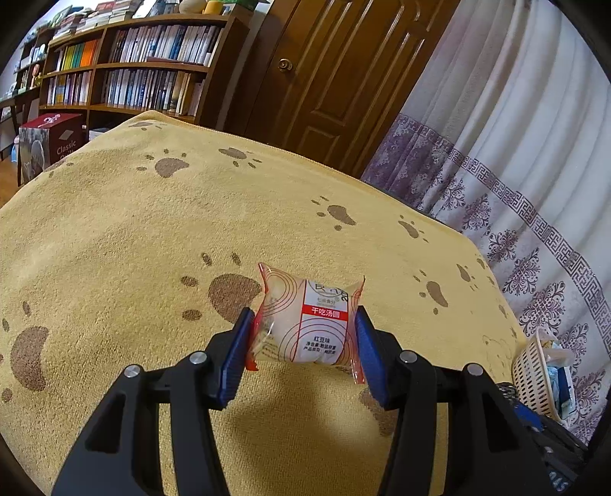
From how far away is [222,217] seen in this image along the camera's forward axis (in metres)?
0.211

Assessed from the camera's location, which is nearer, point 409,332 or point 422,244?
point 409,332

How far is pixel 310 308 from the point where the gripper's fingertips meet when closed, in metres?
0.030

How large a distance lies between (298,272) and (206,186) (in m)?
0.134

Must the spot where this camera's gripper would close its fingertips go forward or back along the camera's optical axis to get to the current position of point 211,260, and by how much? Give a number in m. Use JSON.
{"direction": "forward", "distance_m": 0.043}

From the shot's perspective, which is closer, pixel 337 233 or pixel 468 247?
pixel 337 233

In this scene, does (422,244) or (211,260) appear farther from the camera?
(422,244)

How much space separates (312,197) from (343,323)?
0.231m

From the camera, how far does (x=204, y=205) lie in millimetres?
210

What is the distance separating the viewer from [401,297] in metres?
0.237

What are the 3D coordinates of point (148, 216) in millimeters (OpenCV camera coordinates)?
(-133, -30, 169)

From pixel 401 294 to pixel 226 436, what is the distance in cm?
21.7

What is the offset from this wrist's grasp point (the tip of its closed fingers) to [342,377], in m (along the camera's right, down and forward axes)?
(0.028, 0.054, 0.017)

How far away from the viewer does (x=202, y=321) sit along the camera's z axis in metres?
0.138

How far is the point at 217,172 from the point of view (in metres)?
0.256

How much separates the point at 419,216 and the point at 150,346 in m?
0.477

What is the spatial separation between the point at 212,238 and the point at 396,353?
0.541 ft

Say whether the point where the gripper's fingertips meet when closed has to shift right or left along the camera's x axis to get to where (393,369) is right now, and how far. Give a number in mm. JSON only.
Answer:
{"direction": "right", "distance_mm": 33}

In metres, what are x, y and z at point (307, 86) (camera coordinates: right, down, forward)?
(0.019, -0.820, 0.959)

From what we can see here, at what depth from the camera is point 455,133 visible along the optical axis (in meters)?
0.680

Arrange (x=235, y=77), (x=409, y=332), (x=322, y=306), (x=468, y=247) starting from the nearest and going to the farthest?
(x=322, y=306) < (x=409, y=332) < (x=468, y=247) < (x=235, y=77)

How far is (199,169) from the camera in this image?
0.797 feet

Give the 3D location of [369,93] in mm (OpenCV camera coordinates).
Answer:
(334, -801, 960)

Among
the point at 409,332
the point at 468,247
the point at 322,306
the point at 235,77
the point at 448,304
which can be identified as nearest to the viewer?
the point at 322,306

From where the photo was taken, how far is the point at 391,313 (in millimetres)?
213

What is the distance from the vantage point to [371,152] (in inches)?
45.91

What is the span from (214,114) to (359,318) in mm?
1229
